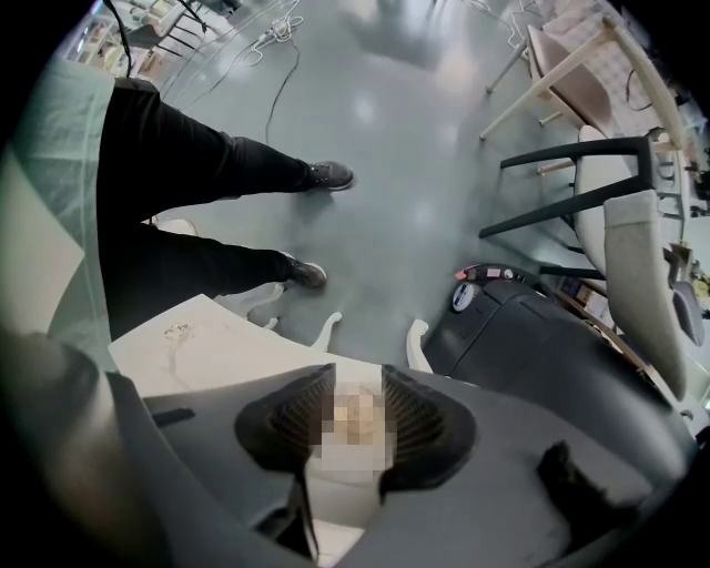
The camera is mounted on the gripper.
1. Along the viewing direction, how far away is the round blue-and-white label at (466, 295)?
approx. 24.5in
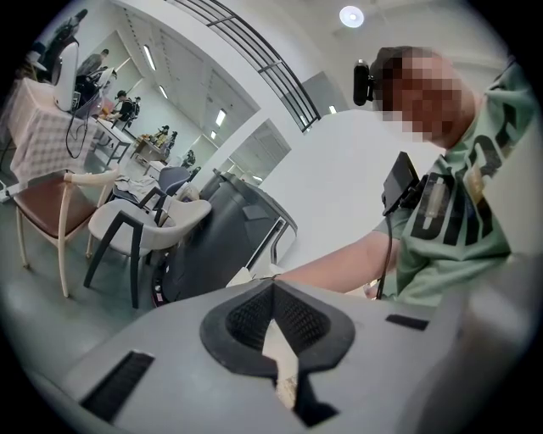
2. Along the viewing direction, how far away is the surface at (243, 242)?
approx. 28.9in
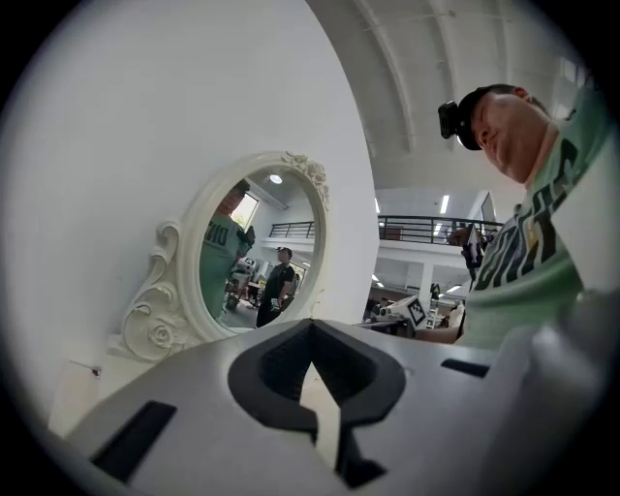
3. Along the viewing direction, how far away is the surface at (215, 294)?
approx. 13.3in
